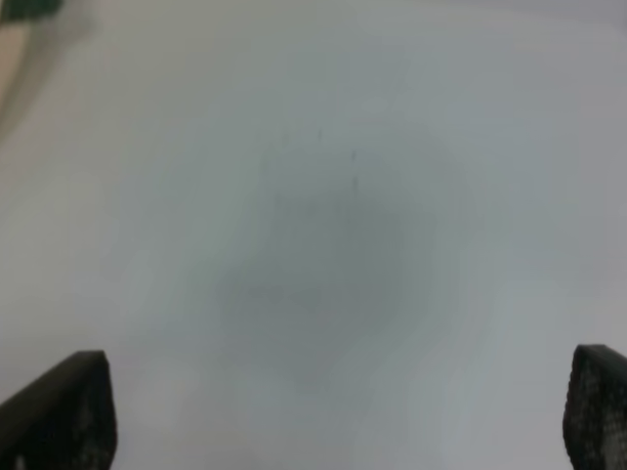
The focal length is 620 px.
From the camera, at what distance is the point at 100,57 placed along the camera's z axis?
1.140 feet

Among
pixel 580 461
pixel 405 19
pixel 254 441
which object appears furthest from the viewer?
pixel 405 19

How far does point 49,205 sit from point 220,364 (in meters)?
0.120

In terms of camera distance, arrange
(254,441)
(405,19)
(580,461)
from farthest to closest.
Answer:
(405,19)
(254,441)
(580,461)

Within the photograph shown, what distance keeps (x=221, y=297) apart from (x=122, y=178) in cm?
8.3

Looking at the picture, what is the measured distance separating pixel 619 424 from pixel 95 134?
0.298 meters

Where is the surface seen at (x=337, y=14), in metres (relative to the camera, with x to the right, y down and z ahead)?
(0.014, -0.129, 0.367)

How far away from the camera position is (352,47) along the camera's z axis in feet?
1.190

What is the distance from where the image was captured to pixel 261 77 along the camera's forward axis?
353 millimetres

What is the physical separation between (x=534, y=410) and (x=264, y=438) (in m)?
0.135

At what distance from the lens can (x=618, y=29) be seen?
1.254 ft

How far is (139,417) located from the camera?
0.982 feet

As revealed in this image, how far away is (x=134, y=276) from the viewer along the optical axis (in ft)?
1.038

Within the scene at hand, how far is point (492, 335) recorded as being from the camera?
0.324 m

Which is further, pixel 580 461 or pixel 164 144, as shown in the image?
pixel 164 144

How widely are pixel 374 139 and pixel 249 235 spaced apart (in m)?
0.089

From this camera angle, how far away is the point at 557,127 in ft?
1.183

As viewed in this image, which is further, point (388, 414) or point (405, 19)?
point (405, 19)

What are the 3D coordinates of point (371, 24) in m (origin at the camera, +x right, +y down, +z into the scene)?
(0.034, -0.124, 0.368)

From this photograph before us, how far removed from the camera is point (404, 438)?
30.6 centimetres

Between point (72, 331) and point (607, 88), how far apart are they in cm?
32.6

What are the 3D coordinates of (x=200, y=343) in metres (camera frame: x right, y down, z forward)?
(-0.056, 0.054, 0.310)

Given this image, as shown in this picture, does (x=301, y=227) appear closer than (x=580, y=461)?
No
